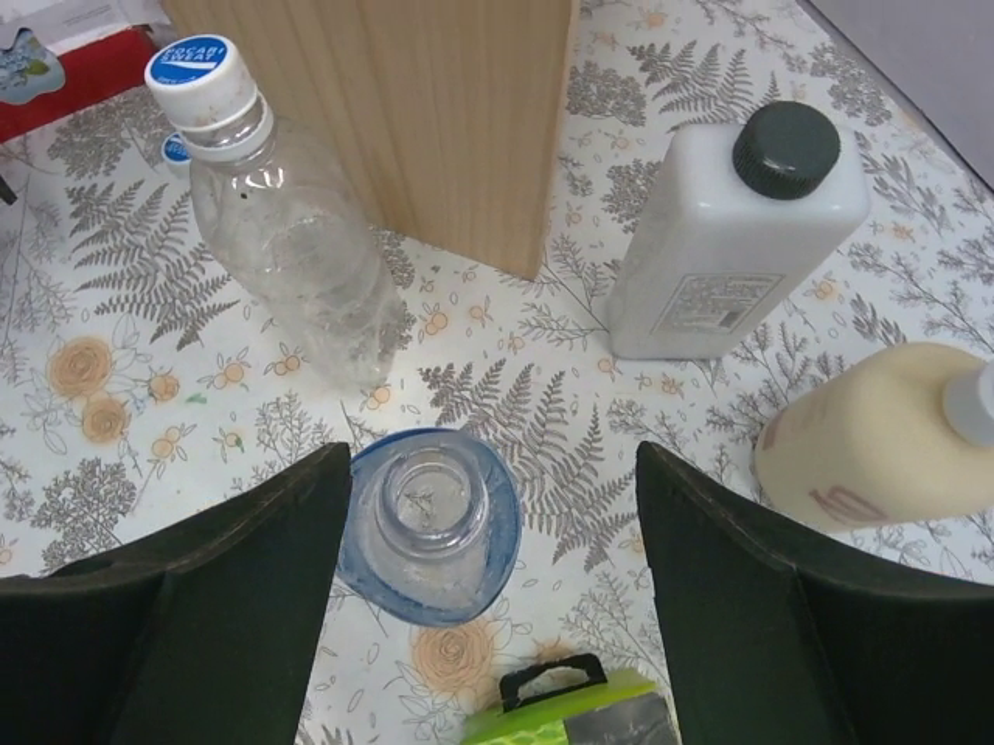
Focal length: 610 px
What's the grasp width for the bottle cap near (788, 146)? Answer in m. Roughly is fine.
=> Looks like 0.03 meters.
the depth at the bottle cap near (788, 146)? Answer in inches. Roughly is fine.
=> Somewhere near 9 inches.
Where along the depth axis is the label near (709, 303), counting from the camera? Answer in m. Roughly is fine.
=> The camera is 0.30 meters from the label near (709, 303).
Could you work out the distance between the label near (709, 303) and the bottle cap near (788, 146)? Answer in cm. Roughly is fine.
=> Around 9 centimeters, point to point.
